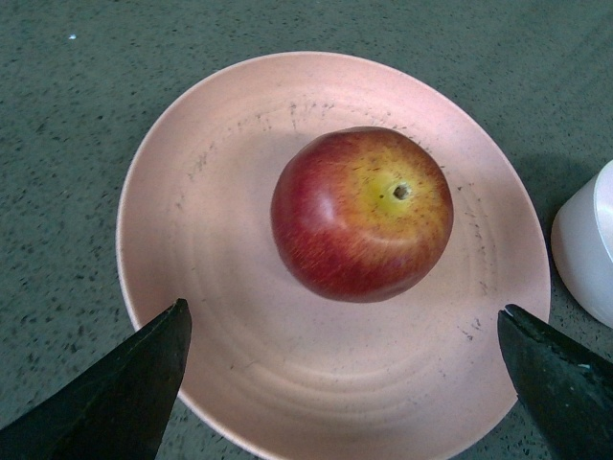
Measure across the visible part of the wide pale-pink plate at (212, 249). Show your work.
Physical span ≈ 21.5 cm
Edge pixels: (117, 255), (546, 255)
Apparent span = 546 − 117 = 429 px
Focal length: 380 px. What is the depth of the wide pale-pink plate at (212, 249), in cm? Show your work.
Distance = focal length × physical span ÷ apparent span = 380 × 21.5 ÷ 429 = 19.0 cm
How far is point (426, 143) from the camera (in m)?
0.24
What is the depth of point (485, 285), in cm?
21.7
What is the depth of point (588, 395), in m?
0.07
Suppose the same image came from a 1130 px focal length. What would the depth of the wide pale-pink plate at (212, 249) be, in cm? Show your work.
Distance = focal length × physical span ÷ apparent span = 1130 × 21.5 ÷ 429 = 56.6 cm
